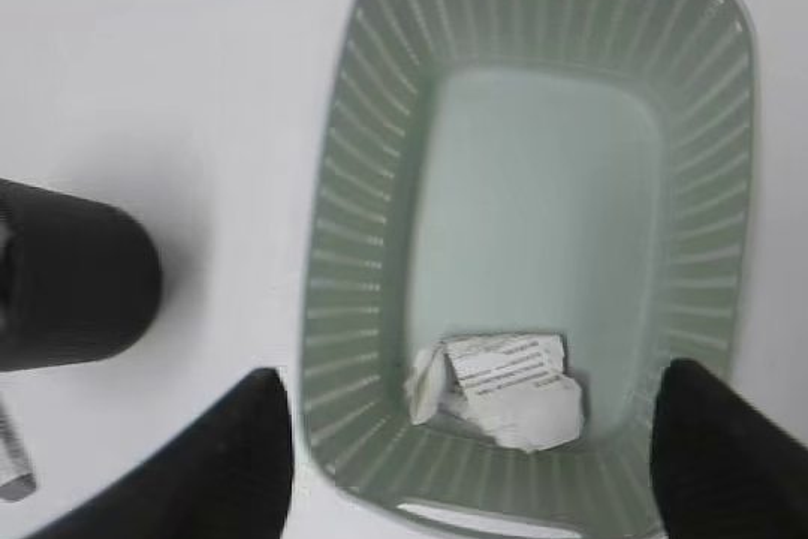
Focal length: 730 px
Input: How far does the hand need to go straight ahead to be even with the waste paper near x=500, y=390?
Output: 176 mm
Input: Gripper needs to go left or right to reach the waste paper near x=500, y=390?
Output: right
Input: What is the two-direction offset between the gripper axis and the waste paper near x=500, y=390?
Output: 14 mm right and 113 mm down
